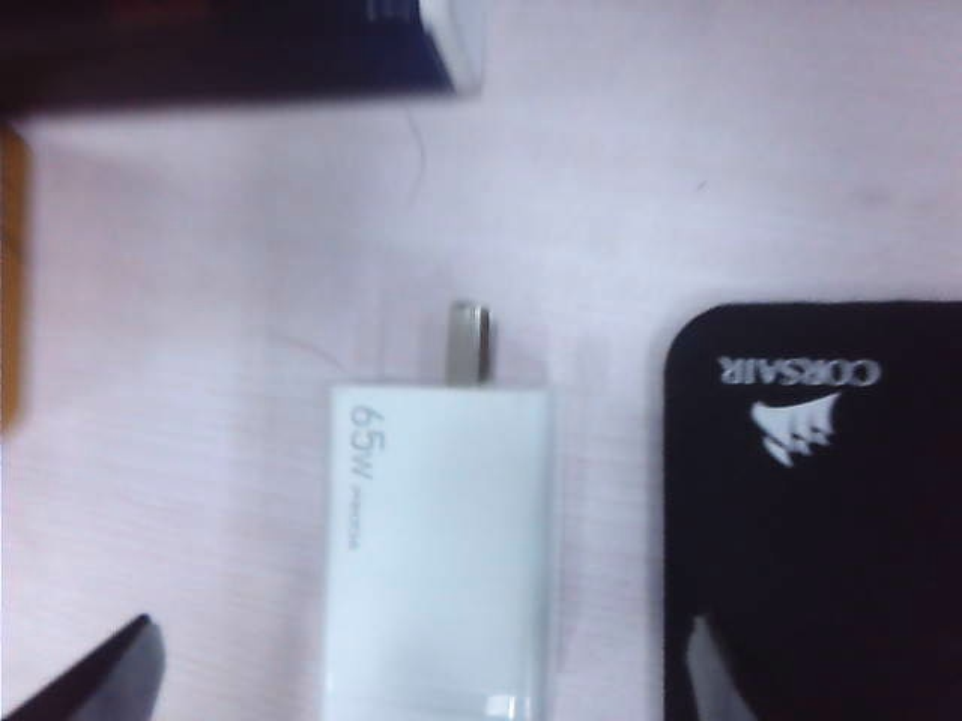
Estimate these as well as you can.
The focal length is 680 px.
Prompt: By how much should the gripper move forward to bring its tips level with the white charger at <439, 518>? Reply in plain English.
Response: Depth-wise, along the approach, the white charger at <439, 518> lies in front of the fingers by 0.035 m.

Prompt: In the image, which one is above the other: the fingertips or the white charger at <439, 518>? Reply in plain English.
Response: The white charger at <439, 518> appears above the fingertips in the image.

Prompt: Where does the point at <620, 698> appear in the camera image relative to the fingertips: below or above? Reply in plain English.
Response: The point at <620, 698> appears below the fingertips in the camera image.

